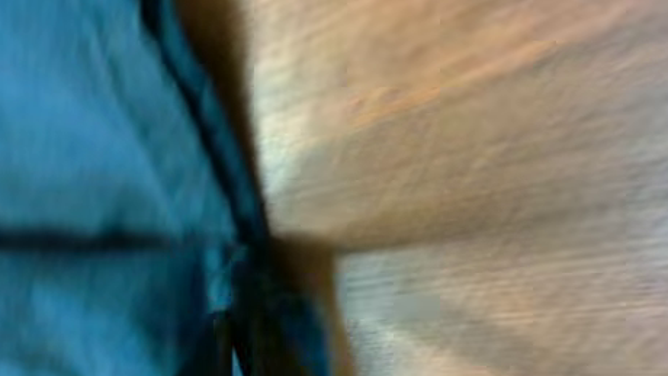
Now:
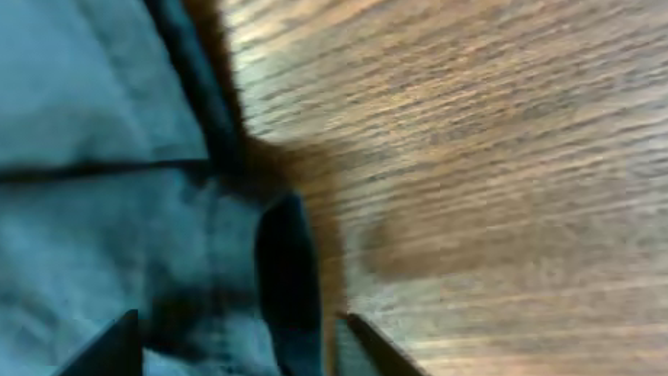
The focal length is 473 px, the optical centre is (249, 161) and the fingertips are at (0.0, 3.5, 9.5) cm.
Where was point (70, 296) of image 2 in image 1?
[97, 362]
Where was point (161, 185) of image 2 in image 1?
[188, 264]
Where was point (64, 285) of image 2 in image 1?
[92, 352]
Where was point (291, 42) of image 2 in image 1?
[315, 145]
